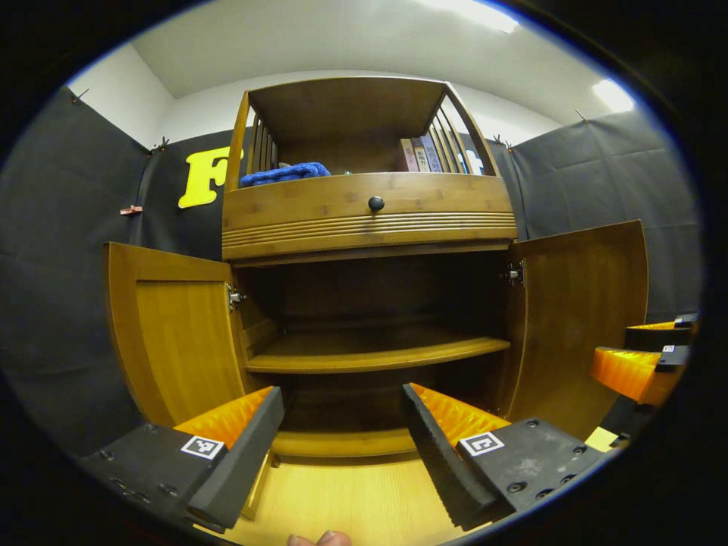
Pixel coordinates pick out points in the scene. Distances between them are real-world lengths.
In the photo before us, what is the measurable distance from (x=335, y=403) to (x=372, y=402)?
0.12 m

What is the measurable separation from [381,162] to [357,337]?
0.69 m

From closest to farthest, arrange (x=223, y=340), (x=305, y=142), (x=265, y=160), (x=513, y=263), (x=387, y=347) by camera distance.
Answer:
(x=223, y=340) → (x=513, y=263) → (x=387, y=347) → (x=265, y=160) → (x=305, y=142)

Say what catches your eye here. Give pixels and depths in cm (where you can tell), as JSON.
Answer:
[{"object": "blue cloth", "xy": [285, 173], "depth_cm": 44.1}, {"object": "floor", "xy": [346, 500]}]

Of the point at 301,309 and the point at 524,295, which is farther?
the point at 301,309

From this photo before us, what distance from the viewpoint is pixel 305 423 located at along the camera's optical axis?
556 mm

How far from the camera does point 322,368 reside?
39.2 centimetres

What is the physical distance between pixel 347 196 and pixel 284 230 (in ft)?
0.42

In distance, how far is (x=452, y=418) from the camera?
9.3 centimetres

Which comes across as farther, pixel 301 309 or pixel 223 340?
pixel 301 309

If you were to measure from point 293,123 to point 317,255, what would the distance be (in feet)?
1.99

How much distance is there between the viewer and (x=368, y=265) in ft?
2.47

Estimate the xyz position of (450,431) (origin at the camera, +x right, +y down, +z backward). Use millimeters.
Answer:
(41, 79, -81)

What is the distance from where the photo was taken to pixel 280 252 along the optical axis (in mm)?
389

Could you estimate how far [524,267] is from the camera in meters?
0.37

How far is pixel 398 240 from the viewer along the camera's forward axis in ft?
1.31

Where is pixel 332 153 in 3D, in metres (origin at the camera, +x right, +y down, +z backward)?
(-0.105, -0.508, -0.802)

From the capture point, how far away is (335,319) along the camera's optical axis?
2.433 feet
